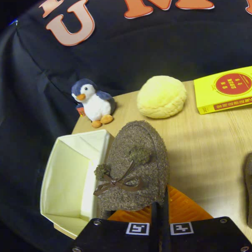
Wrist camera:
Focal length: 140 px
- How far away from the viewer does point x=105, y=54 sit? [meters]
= 0.61
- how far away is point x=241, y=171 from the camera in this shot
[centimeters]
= 23
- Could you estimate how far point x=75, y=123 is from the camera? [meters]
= 1.04
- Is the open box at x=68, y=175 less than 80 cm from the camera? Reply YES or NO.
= YES
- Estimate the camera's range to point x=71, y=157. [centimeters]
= 39
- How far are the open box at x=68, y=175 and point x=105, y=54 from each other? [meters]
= 0.63
